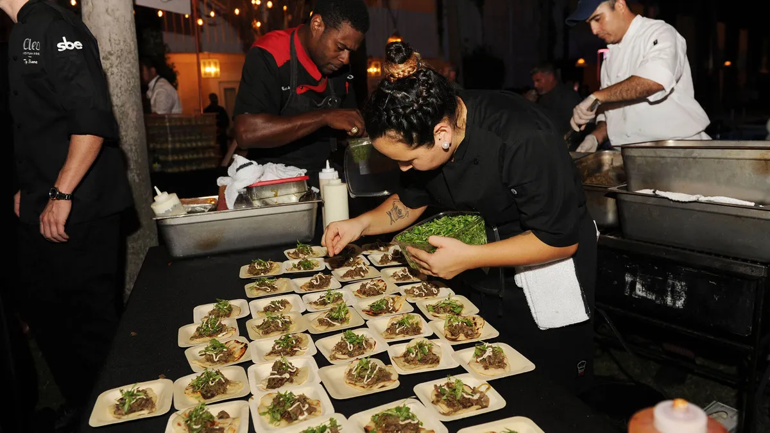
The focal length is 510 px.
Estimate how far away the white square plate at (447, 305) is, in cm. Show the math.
Edges: (420, 309), (473, 303)
True span: about 19.9 cm
Span in the image = sqrt((473 - 420)^2 + (309 - 303)^2) = 53 px
Distance = focal length * true span / span in the image = 510 * 19.9 / 53 = 191.5 cm
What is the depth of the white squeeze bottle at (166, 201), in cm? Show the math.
Edges: (150, 207), (184, 207)
True span: about 14.8 cm
Span in the image = 184 - 150 = 34 px
Distance = focal length * true span / span in the image = 510 * 14.8 / 34 = 222.0 cm
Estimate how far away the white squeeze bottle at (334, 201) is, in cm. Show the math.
Edges: (333, 179), (336, 221)
True span: about 20.7 cm
Span in the image = sqrt((336 - 333)^2 + (221 - 179)^2) = 42 px
Distance = focal length * true span / span in the image = 510 * 20.7 / 42 = 251.4 cm
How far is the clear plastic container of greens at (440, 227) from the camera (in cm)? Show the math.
Edges: (401, 251), (483, 219)
True span: about 27.0 cm
Span in the image = sqrt((483 - 401)^2 + (251 - 219)^2) = 88 px
Distance = focal length * true span / span in the image = 510 * 27.0 / 88 = 156.5 cm
